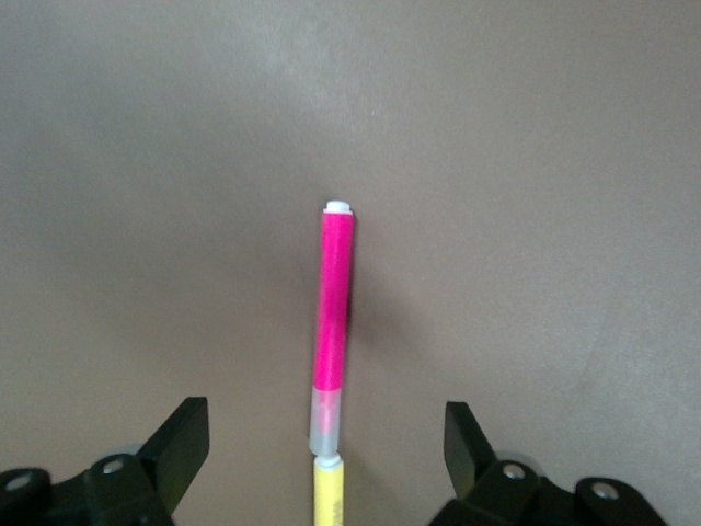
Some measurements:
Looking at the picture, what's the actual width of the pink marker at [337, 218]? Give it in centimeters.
1.5 cm
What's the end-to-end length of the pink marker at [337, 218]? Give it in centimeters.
13.5 cm
